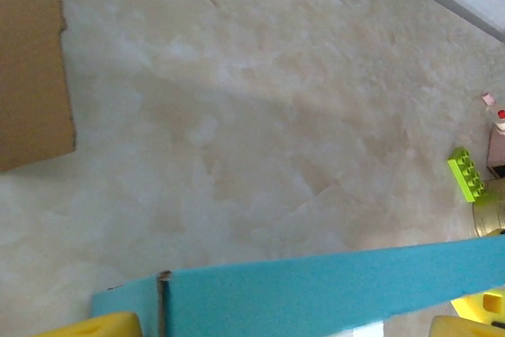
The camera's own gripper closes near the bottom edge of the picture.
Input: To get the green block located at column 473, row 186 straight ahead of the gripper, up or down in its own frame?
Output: Down
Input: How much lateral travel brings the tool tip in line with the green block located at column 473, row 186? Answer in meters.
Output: 0.233 m to the right
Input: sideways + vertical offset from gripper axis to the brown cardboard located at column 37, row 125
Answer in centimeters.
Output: 11.6 cm to the left, 3.2 cm up
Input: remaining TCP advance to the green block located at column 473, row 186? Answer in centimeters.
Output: Approximately 33.2 cm
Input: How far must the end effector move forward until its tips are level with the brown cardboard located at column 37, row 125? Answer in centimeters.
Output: Approximately 9.3 cm
